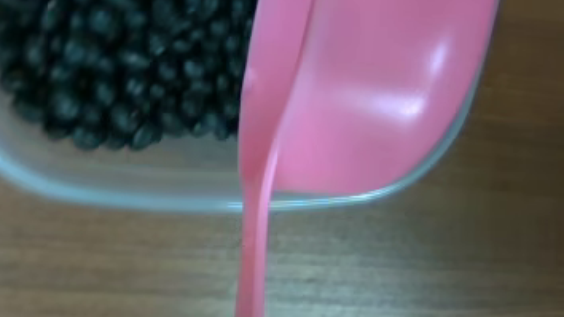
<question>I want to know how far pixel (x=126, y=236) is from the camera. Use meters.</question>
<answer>0.226 meters.</answer>
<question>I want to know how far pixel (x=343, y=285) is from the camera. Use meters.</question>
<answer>0.280 meters.</answer>
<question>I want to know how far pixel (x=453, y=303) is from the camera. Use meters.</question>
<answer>0.314 meters.</answer>
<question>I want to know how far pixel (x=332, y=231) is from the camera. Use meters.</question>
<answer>0.266 meters.</answer>
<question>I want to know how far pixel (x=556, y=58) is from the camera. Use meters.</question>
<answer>0.285 meters.</answer>
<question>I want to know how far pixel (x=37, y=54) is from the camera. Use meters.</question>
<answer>0.144 meters.</answer>
